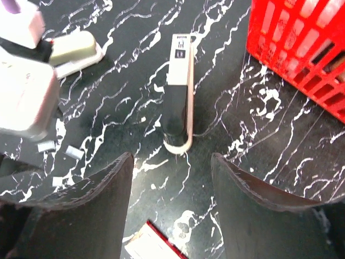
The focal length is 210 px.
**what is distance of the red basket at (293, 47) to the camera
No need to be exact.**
about 208 millimeters

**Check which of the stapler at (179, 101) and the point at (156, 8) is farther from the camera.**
the point at (156, 8)

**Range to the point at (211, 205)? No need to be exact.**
about 263 millimeters

